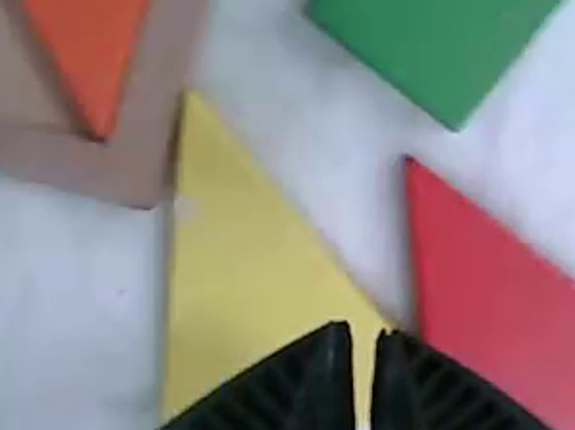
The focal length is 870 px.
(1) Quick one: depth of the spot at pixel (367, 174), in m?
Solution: 0.166
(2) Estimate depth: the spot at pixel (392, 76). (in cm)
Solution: 15.3
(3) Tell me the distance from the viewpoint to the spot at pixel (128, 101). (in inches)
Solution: 6.3
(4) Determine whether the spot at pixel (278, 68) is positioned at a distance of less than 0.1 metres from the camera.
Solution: No
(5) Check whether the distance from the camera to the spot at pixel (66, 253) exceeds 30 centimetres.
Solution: No
